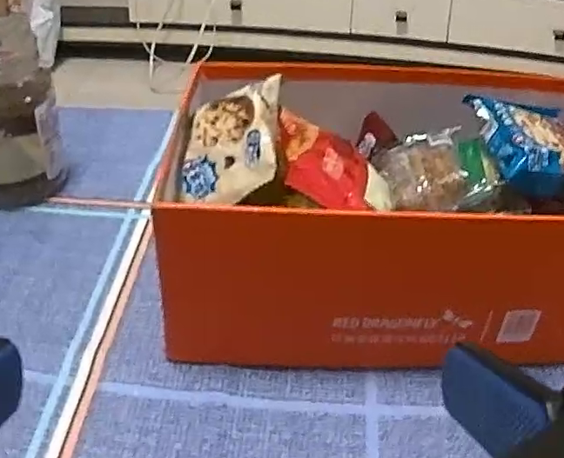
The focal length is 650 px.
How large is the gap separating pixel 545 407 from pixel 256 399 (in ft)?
0.758

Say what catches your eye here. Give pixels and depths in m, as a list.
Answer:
- snack-filled orange box (418, 297): 0.300 m

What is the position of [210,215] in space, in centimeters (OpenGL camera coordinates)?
(-3.0, 0.6, -27.6)

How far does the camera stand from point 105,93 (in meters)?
1.462

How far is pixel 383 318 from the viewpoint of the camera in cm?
30.9

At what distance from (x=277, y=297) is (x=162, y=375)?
0.256 ft

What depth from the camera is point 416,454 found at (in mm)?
292

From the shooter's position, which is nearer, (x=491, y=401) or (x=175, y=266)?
(x=491, y=401)

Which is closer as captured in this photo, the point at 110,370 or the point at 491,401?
the point at 491,401

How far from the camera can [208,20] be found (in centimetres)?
150.3

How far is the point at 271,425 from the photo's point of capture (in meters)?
0.306

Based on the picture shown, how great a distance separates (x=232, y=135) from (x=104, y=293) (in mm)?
126

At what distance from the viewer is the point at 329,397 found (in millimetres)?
321

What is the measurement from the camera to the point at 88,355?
0.336m

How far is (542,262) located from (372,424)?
11.3 cm

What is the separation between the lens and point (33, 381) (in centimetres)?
31.9

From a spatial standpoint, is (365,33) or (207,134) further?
(365,33)

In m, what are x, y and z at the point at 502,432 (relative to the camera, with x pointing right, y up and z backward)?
(0.042, -0.039, -0.115)
